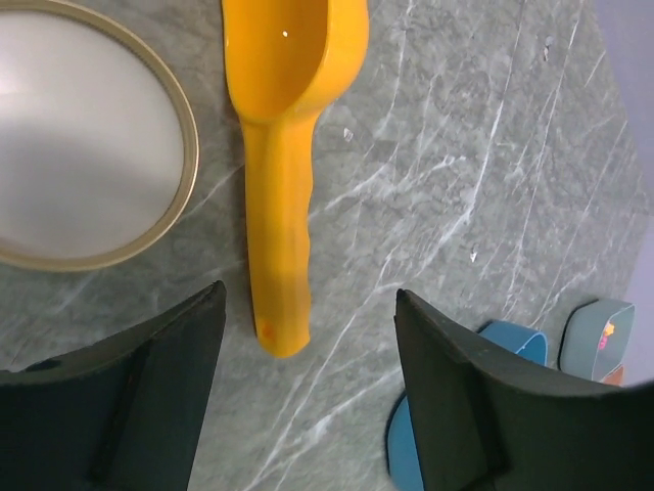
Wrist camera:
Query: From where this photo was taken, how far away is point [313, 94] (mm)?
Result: The range from the camera to point [313, 94] is 141 mm.
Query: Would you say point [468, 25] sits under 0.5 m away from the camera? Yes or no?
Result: Yes
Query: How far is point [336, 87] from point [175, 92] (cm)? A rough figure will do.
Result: The Euclidean distance from point [336, 87] to point [175, 92] measures 6 cm.
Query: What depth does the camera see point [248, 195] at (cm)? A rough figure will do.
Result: In this image, the depth of point [248, 195] is roughly 17 cm.
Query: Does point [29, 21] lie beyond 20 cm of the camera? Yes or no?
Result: No
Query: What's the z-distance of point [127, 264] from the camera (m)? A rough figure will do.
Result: Measured from the camera, point [127, 264] is 0.16 m away.
